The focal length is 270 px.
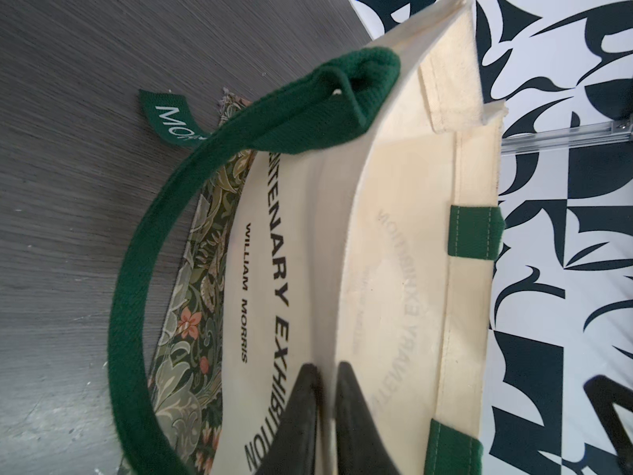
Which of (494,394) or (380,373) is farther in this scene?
(494,394)

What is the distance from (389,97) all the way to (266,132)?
0.045 metres

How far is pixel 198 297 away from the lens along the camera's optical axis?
253 mm

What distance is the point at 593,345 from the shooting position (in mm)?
564

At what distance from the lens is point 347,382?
0.083 meters

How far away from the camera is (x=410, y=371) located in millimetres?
238

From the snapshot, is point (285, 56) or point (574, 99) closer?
point (285, 56)

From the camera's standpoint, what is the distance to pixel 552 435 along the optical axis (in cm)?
57.2

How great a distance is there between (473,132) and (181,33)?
0.264m

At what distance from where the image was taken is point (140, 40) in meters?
0.211

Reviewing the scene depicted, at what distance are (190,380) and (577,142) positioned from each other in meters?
0.903

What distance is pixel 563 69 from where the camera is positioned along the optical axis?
0.528 metres

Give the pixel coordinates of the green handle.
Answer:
(127, 295)

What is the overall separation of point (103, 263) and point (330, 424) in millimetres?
209

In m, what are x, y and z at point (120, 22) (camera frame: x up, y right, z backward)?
(0.155, -0.150, -0.201)

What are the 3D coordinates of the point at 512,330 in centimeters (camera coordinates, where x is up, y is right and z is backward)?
(-21.0, 47.5, -64.4)

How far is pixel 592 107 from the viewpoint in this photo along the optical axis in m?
0.584

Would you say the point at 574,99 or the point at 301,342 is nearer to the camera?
the point at 301,342
